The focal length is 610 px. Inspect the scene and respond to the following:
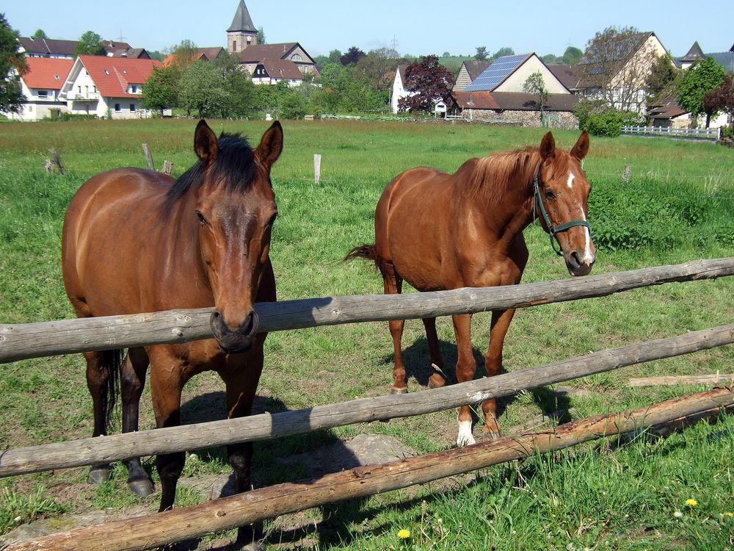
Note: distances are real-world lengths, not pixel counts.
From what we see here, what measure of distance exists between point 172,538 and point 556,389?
13.7ft

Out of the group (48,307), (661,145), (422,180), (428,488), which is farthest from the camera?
(661,145)

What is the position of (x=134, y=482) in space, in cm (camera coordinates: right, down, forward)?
(-161, 144, 421)

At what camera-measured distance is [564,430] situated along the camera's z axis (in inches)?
144

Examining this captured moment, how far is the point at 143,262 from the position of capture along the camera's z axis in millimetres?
3576

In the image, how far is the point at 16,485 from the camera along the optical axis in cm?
411

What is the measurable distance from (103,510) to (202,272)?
77.7 inches

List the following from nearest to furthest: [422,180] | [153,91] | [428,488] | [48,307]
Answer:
[428,488], [422,180], [48,307], [153,91]

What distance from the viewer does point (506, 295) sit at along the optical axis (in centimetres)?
369

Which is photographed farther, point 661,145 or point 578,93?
point 578,93

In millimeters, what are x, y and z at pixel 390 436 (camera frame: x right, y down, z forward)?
(188, 1304, 4926)

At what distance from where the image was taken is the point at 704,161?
26.4 meters

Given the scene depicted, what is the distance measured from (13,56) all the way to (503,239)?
67324 mm

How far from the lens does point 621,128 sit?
47594 millimetres

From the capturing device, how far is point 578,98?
7069cm

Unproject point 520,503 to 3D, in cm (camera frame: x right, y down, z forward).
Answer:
(84, 124, 329)

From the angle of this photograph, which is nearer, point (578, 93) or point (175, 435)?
point (175, 435)

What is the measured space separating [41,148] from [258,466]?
27718mm

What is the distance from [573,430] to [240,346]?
2.25 m

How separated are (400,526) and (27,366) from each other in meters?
4.51

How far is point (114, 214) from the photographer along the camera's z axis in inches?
173

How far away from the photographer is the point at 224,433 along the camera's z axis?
301cm

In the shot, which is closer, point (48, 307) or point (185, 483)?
point (185, 483)
